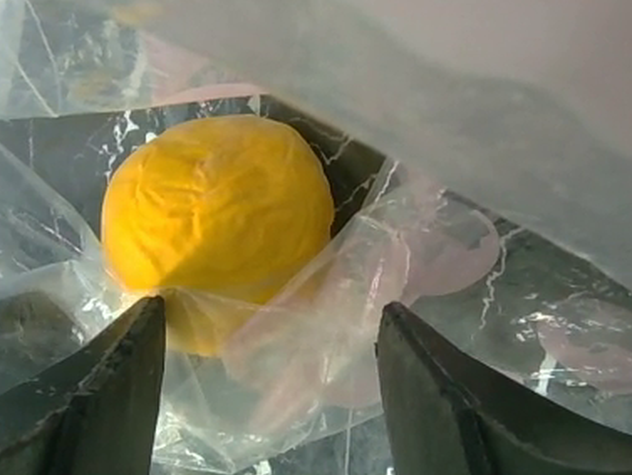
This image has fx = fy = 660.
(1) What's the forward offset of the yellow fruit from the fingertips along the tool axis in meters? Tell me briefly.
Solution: Estimated 0.013 m.
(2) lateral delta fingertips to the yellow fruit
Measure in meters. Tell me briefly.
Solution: 0.011 m to the left or so.
